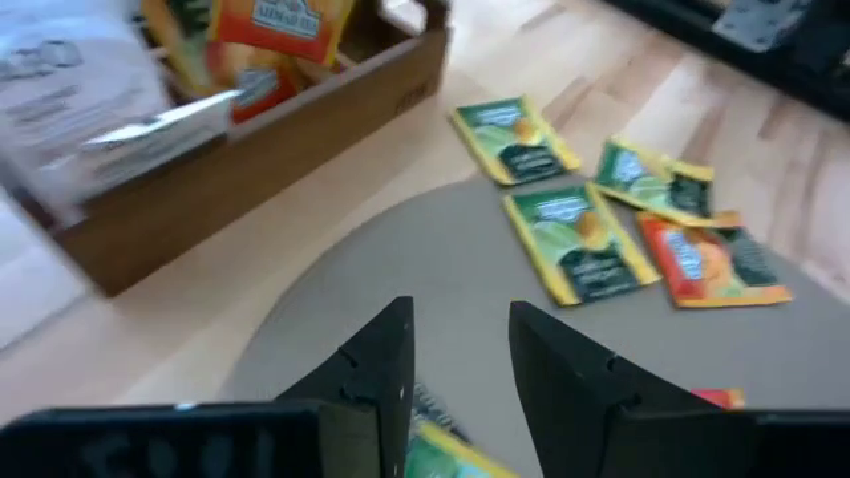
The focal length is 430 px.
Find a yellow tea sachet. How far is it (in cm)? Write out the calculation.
Location: (662, 185)
Endpoints: (599, 165), (710, 199)
Size in the image = √((710 - 599)² + (199 - 165)²) = 116 px
Actual size ≈ 7.6 cm
Depth = focal length · actual size / size in the image = 430 · 7.6 / 116 = 28.2 cm
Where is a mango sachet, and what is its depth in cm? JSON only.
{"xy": [591, 264], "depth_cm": 23.9}
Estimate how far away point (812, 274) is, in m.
0.268
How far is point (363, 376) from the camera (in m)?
0.067
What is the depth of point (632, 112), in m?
0.340
